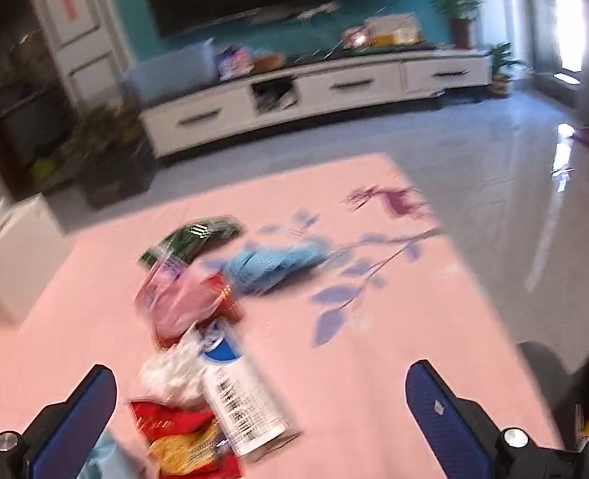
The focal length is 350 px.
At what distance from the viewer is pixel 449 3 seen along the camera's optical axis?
167.9 centimetres

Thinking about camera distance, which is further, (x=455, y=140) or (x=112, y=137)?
(x=112, y=137)

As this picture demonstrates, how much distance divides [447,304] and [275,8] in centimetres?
193.0

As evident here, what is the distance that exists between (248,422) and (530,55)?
2.902 meters

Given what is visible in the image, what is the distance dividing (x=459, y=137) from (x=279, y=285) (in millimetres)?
1505

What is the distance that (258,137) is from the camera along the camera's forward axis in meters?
1.884

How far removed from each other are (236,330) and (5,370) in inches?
13.31

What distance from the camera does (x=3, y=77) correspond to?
2.053 m

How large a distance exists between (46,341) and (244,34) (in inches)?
74.90

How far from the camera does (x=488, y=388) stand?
0.734ft

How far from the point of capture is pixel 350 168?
0.538 m

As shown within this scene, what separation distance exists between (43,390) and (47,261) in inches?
10.04

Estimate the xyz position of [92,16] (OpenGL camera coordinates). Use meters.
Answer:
(-1.148, 1.364, -1.517)

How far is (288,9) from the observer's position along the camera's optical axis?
1.682 metres

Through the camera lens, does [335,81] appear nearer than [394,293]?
No

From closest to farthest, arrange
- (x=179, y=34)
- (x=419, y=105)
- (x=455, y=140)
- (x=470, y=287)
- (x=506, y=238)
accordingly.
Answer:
(x=470, y=287) < (x=506, y=238) < (x=455, y=140) < (x=179, y=34) < (x=419, y=105)

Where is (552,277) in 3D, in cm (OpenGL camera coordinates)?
(71.4, -8.6, -76.9)

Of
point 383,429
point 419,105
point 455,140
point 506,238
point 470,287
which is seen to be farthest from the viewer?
point 419,105

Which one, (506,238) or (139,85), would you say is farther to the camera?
(139,85)

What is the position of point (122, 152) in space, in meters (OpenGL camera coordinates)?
(-0.901, 0.480, -1.665)

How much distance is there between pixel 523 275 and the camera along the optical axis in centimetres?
79.9

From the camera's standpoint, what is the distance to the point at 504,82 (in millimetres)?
1851

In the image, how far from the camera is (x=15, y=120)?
2.307 m
